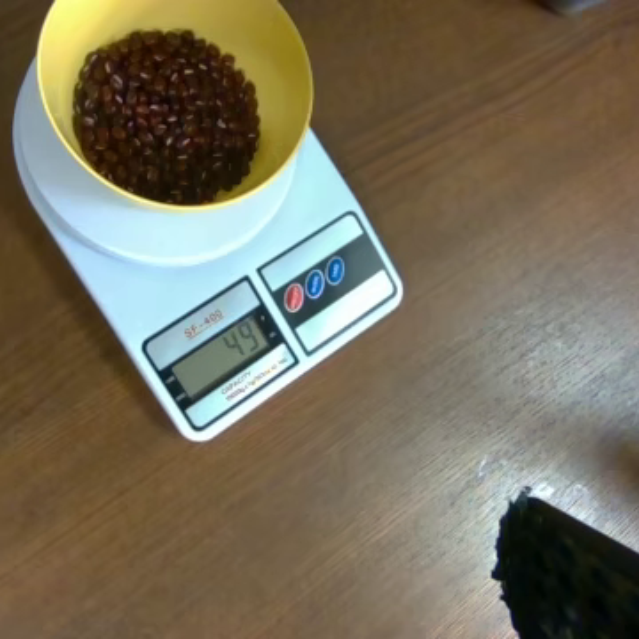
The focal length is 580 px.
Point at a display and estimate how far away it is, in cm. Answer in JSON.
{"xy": [238, 345], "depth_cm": 30.9}
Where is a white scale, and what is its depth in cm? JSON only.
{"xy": [238, 286], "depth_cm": 30.8}
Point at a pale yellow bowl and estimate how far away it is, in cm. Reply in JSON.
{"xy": [82, 27], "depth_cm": 25.7}
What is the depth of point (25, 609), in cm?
28.8
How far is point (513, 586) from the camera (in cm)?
9.7
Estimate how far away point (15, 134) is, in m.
0.29
